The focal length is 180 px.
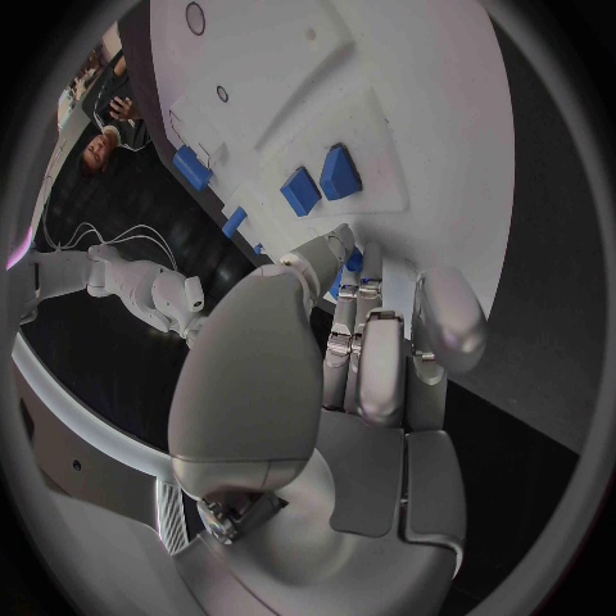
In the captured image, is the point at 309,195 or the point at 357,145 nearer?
the point at 357,145

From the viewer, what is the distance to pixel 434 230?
0.08 meters

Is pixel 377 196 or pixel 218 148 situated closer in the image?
pixel 377 196

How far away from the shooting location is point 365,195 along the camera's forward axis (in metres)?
0.09

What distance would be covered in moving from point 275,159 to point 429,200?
0.336 feet

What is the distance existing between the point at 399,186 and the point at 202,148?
182 millimetres

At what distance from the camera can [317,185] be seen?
106 millimetres

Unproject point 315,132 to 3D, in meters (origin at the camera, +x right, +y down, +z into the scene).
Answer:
(0.002, -0.075, 0.075)

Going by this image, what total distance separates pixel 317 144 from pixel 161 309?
1.183ft

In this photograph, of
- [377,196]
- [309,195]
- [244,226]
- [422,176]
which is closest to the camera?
[422,176]

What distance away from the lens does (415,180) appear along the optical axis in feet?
0.22

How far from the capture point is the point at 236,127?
110 mm

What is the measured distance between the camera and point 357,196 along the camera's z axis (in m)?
0.09

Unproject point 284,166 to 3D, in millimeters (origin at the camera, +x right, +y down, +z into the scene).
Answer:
(-19, -82, 109)

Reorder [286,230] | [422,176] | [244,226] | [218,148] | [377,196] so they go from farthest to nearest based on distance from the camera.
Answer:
[244,226] → [286,230] → [218,148] → [377,196] → [422,176]

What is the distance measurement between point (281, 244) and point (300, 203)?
14.8 centimetres

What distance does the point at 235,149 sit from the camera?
5.46 inches

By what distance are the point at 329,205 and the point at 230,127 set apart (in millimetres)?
110

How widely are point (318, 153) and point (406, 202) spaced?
0.05 metres

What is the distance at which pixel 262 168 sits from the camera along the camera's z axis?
124 mm

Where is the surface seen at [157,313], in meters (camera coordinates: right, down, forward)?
(-0.307, 0.007, 0.271)

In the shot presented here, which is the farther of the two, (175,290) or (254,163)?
(175,290)

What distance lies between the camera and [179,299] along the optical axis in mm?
286
